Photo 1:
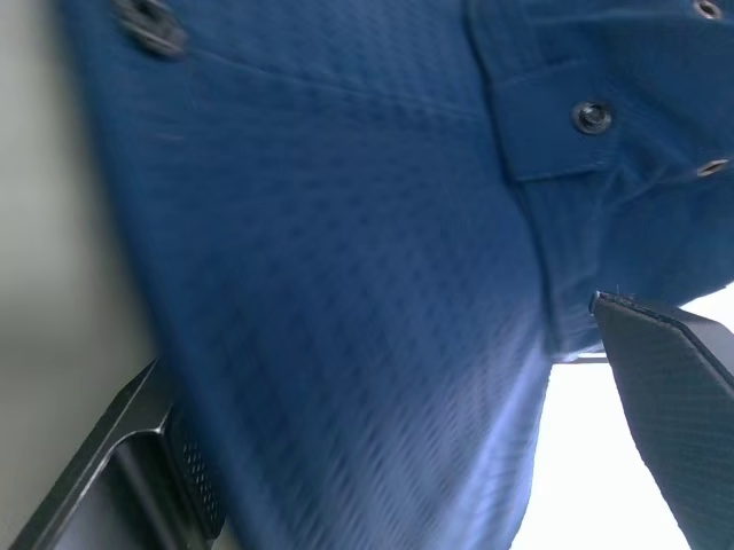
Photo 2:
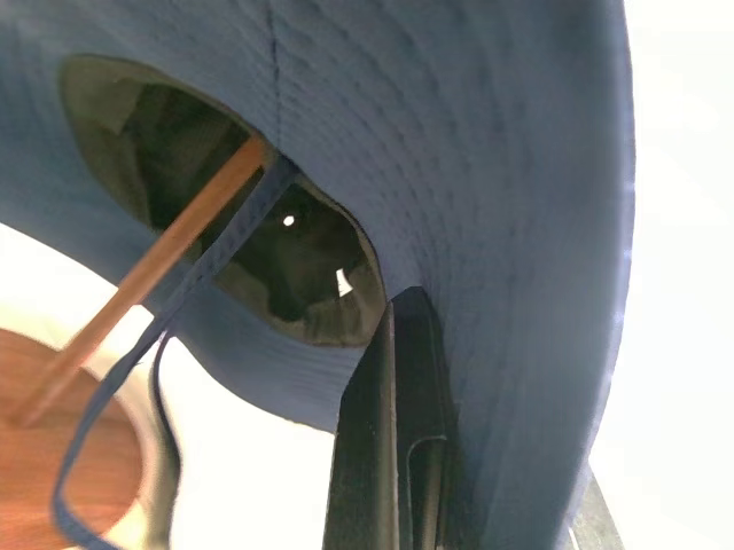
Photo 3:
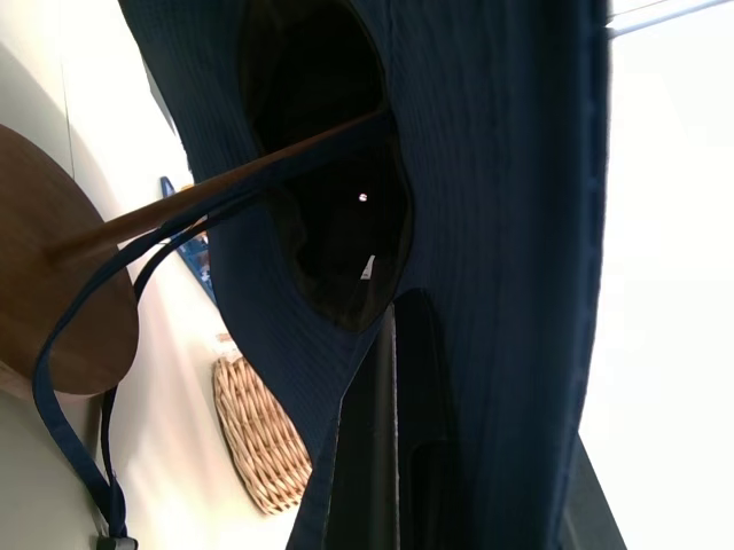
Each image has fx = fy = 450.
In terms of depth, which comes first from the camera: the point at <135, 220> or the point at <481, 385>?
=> point at <481, 385>
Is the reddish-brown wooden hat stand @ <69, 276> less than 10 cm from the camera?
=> no
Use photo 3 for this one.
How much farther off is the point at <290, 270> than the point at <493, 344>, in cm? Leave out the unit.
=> 10
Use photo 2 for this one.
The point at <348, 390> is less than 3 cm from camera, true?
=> no
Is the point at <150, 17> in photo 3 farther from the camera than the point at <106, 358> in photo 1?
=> yes
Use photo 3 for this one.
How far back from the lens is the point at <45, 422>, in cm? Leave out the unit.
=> 17
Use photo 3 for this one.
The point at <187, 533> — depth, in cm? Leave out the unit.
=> 27
